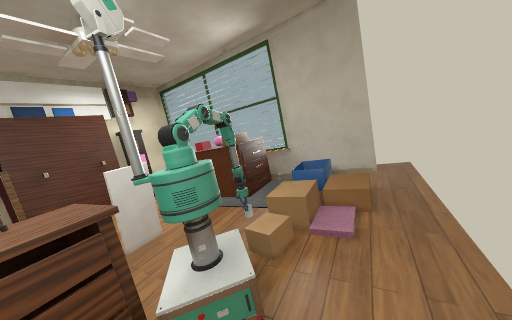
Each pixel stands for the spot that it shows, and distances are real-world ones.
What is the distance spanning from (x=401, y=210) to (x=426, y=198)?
37.4 cm

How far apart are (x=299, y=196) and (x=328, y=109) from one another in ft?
6.474

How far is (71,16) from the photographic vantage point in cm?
214.3

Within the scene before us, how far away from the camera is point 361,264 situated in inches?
51.06

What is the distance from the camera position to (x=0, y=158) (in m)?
2.738

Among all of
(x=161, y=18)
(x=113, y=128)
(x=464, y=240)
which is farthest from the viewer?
(x=113, y=128)

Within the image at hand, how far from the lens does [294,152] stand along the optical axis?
363.8 centimetres

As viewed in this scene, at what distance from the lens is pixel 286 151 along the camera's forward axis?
3638 mm

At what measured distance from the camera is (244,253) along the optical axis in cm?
116.2

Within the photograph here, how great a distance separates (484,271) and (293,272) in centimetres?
106.7

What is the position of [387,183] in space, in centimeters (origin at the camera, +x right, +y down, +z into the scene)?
(172.7, 30.9, 250.7)

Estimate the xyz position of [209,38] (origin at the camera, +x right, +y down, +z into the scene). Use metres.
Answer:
(-0.786, -2.053, 3.225)

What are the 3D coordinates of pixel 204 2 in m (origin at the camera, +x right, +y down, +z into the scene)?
(-0.639, -1.954, 2.368)

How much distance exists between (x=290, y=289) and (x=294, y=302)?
0.312 ft

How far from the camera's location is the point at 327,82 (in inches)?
121.52

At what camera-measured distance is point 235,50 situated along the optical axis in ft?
12.275

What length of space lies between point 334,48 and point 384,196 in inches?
89.50

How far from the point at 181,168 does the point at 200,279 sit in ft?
1.977

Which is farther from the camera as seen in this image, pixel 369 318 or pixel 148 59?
pixel 148 59

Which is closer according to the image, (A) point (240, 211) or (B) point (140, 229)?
(B) point (140, 229)

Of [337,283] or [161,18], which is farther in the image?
[161,18]

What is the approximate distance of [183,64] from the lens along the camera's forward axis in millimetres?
4027

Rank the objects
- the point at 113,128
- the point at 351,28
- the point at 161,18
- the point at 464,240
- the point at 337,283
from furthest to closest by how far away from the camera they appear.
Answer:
the point at 113,128 > the point at 351,28 > the point at 161,18 > the point at 464,240 > the point at 337,283
